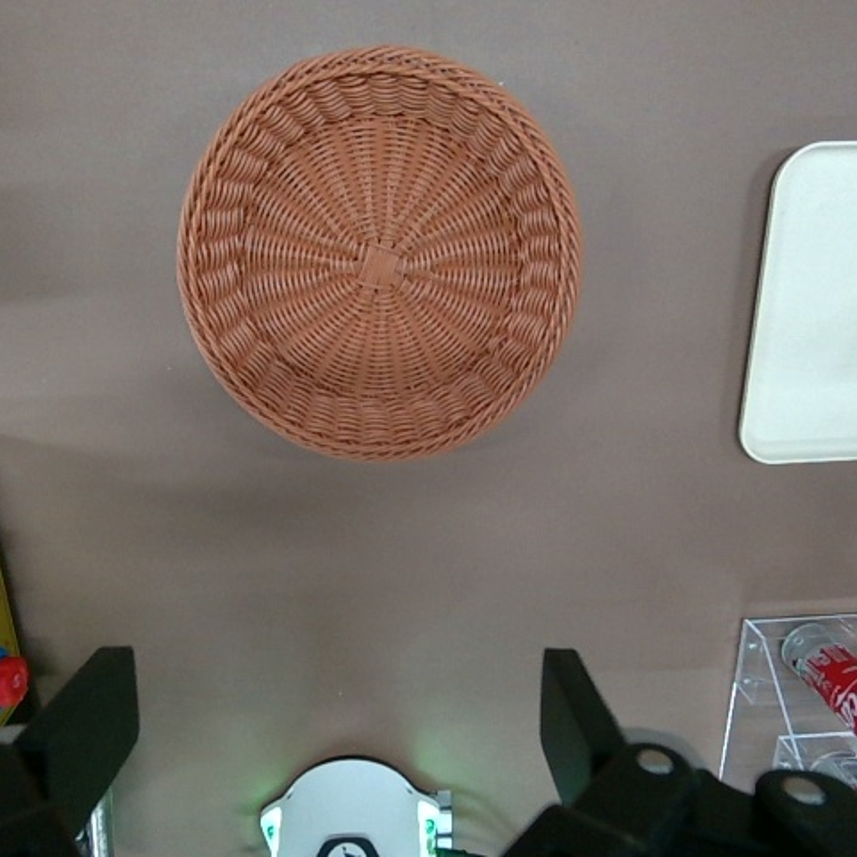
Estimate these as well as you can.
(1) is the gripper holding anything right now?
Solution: no, nothing
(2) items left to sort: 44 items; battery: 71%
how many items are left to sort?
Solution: 44 items
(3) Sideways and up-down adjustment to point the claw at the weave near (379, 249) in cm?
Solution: Right by 0.2 centimetres, up by 13.5 centimetres
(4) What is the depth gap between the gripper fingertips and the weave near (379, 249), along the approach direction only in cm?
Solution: 40.5 centimetres
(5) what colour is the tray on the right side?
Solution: the tray on the right is white.
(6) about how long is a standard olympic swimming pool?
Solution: an olympic swimming pool is 50 metres long.
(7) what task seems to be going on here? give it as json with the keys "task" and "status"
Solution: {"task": "unclear, maybe tabletop pick and place", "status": "nothing grasped"}
